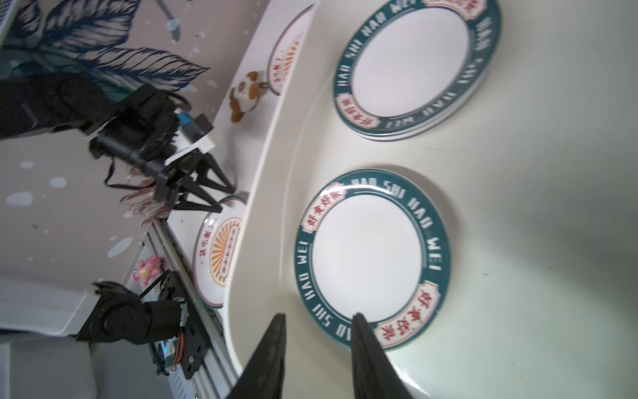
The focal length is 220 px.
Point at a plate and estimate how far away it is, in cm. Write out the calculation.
Position in the image: (373, 245)
Endpoints: (294, 254), (450, 263)
Size in pixels = sqrt((450 - 294)**2 + (263 - 254)**2) = 156 px
Physical size ~ 17.8 cm
Distance from the camera = focal length * physical size / size in pixels = 220 * 17.8 / 156 = 25.1 cm
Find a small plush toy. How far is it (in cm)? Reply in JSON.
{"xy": [149, 268], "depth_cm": 51.5}
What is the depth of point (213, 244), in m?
0.439
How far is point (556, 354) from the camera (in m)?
0.158
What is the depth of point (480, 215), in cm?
20.6
